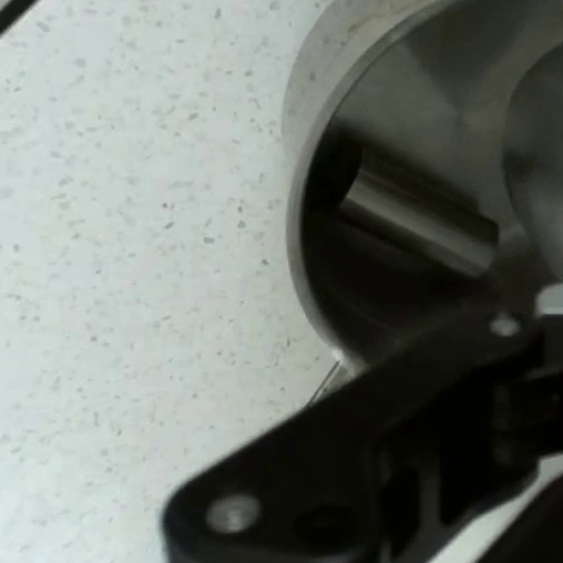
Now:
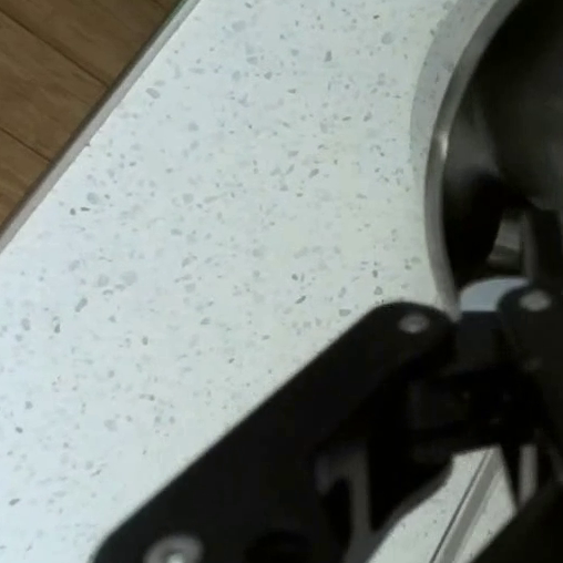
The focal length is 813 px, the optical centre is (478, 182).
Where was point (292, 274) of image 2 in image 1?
[162, 203]
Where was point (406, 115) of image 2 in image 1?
[284, 76]
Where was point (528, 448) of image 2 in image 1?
on the gripper
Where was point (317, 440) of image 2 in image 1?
on the gripper
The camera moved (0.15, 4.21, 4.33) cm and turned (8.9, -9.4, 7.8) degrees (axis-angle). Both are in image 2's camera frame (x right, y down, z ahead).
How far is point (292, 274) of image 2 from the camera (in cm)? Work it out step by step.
In image 1: (162, 203)
Lens distortion: small
With the camera's turn undone = (162, 203) rotated by (-8.9, 9.4, -7.8) degrees = (317, 360)
Parallax in y = 360 − 274 = 86 px
Pixels from centre = 360 − 182 = 178 px
Depth = (focal length × move down − pixels from centre × move ahead) / parallax = (813 × 4.21 − 178 × 4.33) / 86 = (3422.73 − 770.74) / 86 = 2651.99 / 86 = 30.8 cm
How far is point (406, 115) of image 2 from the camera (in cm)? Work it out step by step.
In image 1: (284, 76)
Lens distortion: small
With the camera's turn undone = (284, 76) rotated by (-8.9, 9.4, -7.8) degrees = (418, 221)
Parallax in y = 221 − 115 = 106 px
Pixels from centre = 221 − 182 = 39 px
Depth = (focal length × move down − pixels from centre × move ahead) / parallax = (813 × 4.21 − 39 × 4.33) / 106 = (3422.73 − 168.87) / 106 = 3253.86 / 106 = 30.7 cm
